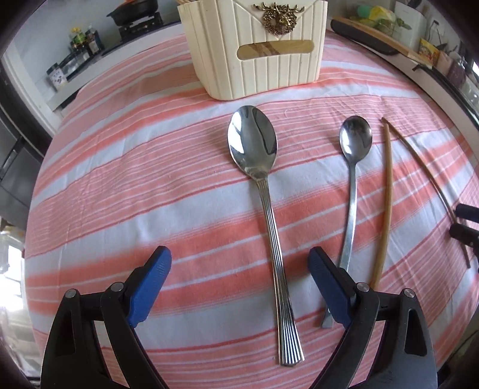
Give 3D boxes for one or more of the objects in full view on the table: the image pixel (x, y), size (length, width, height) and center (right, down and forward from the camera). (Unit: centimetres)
1. silver metal spoon: [252, 138], [20.2, 3.7, 2.1], [1.7, 2.0, 11.4] cm

